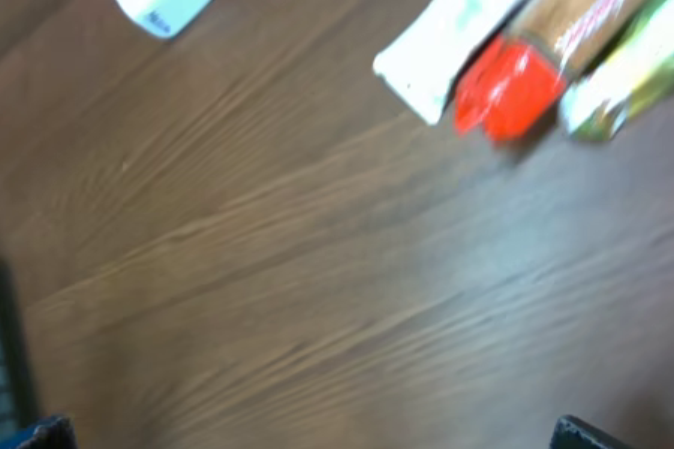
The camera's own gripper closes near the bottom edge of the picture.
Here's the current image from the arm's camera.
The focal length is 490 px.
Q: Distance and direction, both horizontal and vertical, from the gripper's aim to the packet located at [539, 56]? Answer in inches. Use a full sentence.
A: The end effector points straight at the packet located at [539, 56] after shifting 5.9 in right and 2.5 in up.
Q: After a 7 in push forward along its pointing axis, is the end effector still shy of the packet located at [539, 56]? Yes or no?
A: Yes.
